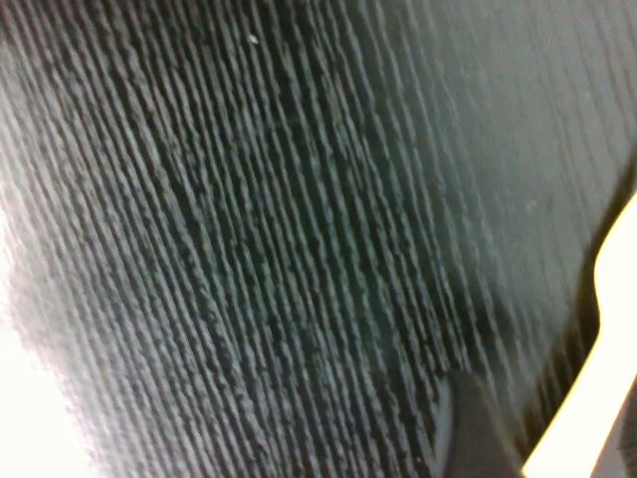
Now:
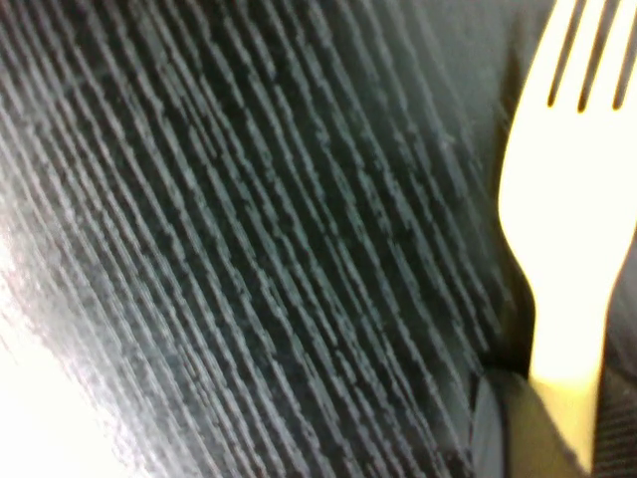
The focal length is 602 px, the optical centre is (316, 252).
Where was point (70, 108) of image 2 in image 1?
[263, 140]
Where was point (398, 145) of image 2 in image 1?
[489, 202]
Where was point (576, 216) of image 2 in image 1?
[609, 272]
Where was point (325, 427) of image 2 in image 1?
[403, 401]
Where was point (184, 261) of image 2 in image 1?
[322, 261]
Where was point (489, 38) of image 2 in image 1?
[564, 137]
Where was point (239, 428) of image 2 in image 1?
[339, 392]
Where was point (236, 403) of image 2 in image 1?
[340, 373]
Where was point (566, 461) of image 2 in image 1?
on the gripper
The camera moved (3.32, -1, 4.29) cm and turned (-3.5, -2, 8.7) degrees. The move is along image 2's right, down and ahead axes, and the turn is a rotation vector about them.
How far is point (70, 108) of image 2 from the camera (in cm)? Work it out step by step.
In image 1: (263, 140)
Lens distortion: small
Corrected for the turn = (263, 140) rotated by (3.5, 2, -8.7) degrees = (264, 110)
Parallax in x = 264 - 70 = 194 px
Pixels from centre = 264 - 316 = -52 px
Depth = (focal length · move right - pixels from centre · move ahead) / parallax = (602 · 3.32 - (-52) · 4.29) / 194 = (1998.64 - (-223.08)) / 194 = 2221.72 / 194 = 11.5 cm
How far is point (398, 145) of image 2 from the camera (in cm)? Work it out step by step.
In image 1: (489, 202)
Lens distortion: small
Corrected for the turn = (489, 202) rotated by (3.5, 2, -8.7) degrees = (501, 136)
Parallax in x = 501 - 398 = 103 px
Pixels from centre = 501 - 316 = 185 px
Depth = (focal length · move right - pixels from centre · move ahead) / parallax = (602 · 3.32 - 185 · 4.29) / 103 = (1998.64 - 793.65) / 103 = 1204.99 / 103 = 11.7 cm
